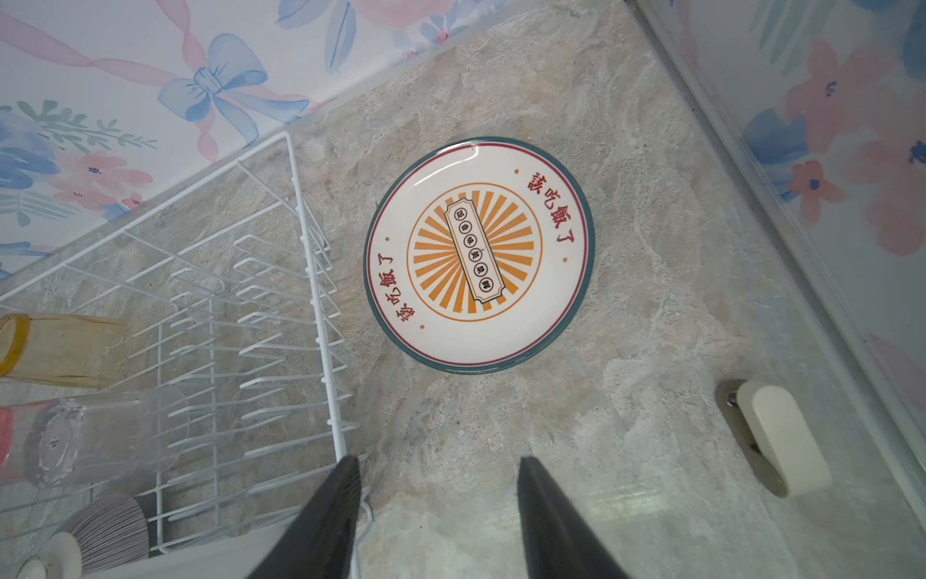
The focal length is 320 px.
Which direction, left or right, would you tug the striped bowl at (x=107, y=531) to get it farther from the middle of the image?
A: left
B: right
A
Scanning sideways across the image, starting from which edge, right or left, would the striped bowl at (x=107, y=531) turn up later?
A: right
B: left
A
